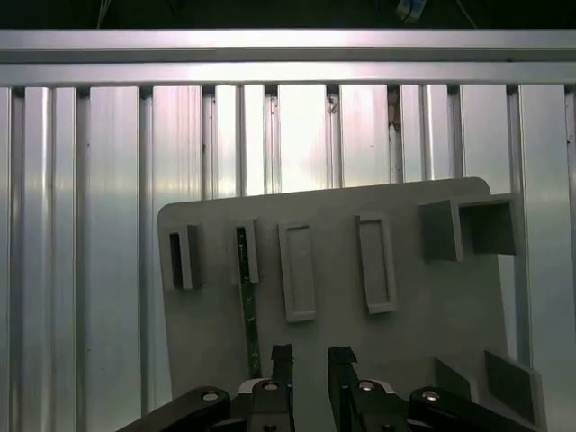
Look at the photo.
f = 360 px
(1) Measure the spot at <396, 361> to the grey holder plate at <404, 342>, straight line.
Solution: around 1.2 centimeters
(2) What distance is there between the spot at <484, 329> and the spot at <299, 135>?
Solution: around 16.7 centimeters
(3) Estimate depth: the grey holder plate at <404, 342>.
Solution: around 21.5 centimeters
